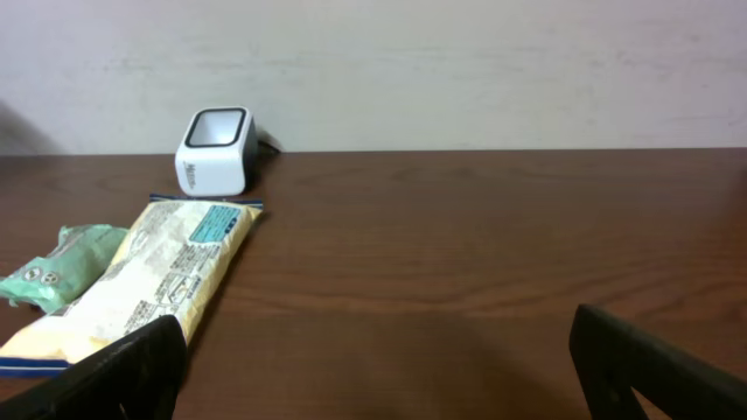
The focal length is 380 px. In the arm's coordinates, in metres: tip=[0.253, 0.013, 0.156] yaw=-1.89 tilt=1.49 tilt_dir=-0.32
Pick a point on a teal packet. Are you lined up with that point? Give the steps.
Teal packet: pixel (48, 284)
Spot straight below the gripper: below the image
Error right in the image ≈ -0.280 m
Error up in the image ≈ 0.180 m
Image right, in the arm's axes = (cos(yaw), sin(yaw)) = (cos(-1.89), sin(-1.89)) = (-0.314, -0.949)
Image up, in the arm's axes = (-sin(yaw), cos(yaw)) = (0.949, -0.314)
Move = error right × image right + error up × image up = -0.280 × (-0.314, -0.949) + 0.180 × (0.949, -0.314) = (0.259, 0.209) m
New position = tip + move = (0.253, 0.013) + (0.259, 0.209) = (0.512, 0.222) m
Length of the move = √(0.259² + 0.209²) = 0.333 m
Lined up (within 0.02 m)? 0.333 ≥ 0.02, so no
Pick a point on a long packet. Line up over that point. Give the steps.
Long packet: pixel (159, 281)
Spot straight below the gripper: below the image
Error right in the image ≈ -0.184 m
Error up in the image ≈ 0.180 m
Image right, in the arm's axes = (cos(yaw), sin(yaw)) = (cos(-1.89), sin(-1.89)) = (-0.314, -0.949)
Image up, in the arm's axes = (-sin(yaw), cos(yaw)) = (0.949, -0.314)
Move = error right × image right + error up × image up = -0.184 × (-0.314, -0.949) + 0.180 × (0.949, -0.314) = (0.229, 0.118) m
New position = tip + move = (0.253, 0.013) + (0.229, 0.118) = (0.482, 0.131) m
Length of the move = √(0.229² + 0.118²) = 0.258 m
Lined up to begin with (within 0.02 m)? 0.258 ≥ 0.02, so no
